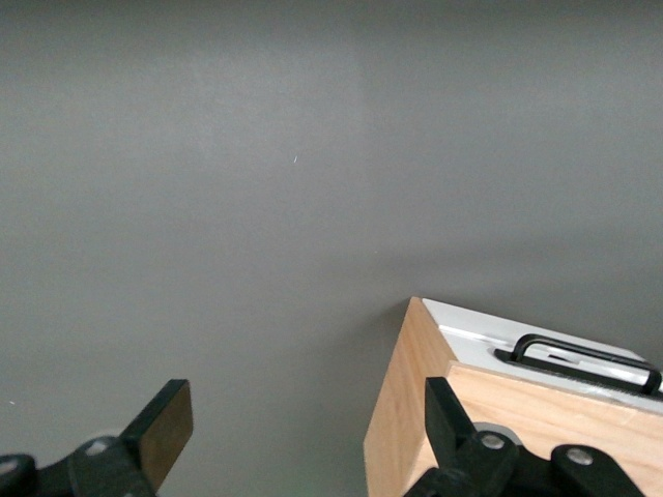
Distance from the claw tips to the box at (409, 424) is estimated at 325 mm.
